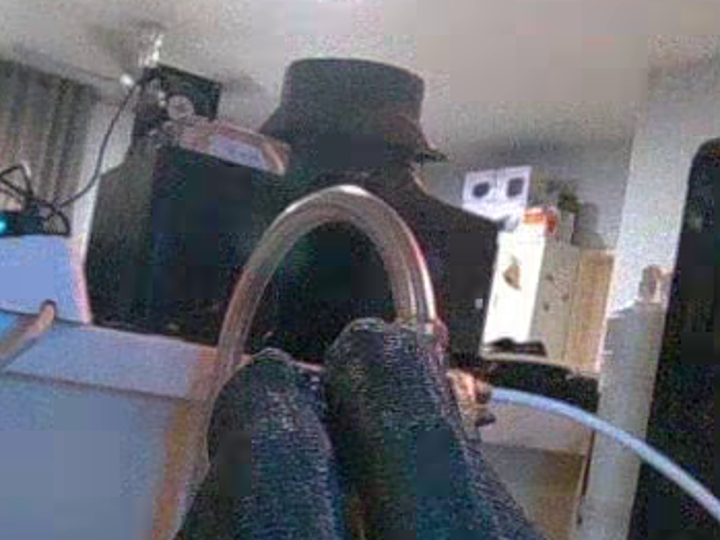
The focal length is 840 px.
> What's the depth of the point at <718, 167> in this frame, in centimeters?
59 cm
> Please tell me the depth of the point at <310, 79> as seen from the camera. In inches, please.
29 in
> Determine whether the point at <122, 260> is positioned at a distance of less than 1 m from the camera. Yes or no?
yes
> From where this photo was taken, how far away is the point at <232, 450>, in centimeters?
8 cm
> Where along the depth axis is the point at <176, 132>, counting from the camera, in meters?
0.63 m
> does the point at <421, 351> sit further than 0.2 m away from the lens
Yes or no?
no
